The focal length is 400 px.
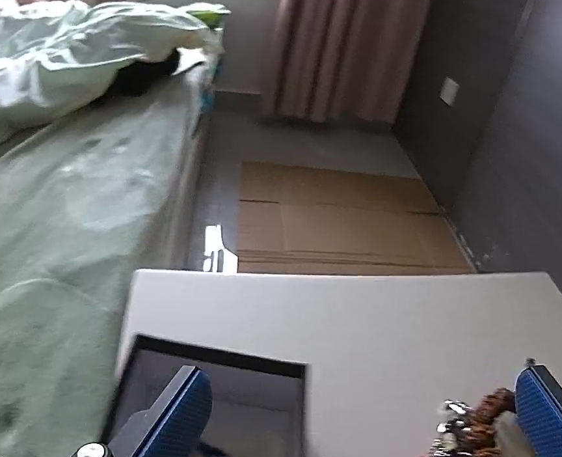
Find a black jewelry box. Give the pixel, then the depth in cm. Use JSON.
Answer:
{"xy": [268, 425], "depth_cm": 23.7}

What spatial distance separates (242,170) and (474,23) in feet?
3.131

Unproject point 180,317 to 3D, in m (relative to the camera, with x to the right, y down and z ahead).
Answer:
(-0.081, 0.068, 0.305)

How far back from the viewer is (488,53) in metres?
1.053

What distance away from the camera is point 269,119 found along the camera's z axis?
1.756 metres

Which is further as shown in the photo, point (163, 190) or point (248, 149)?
point (248, 149)

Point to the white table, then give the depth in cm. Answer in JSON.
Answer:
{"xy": [376, 324], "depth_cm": 32.1}

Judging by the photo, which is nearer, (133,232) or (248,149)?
(133,232)

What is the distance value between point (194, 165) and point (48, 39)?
55.9cm

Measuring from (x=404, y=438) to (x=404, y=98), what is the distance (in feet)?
5.492

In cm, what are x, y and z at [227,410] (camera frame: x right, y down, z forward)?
(-3.9, 11.7, 24.3)

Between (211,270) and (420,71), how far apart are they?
1.189 metres

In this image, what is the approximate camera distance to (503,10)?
3.148ft

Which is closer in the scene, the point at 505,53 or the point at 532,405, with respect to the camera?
the point at 532,405

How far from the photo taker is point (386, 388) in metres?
0.272

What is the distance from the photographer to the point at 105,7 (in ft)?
2.854

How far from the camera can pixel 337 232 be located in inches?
45.78

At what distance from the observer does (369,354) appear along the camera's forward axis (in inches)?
11.67

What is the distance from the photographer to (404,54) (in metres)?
1.522
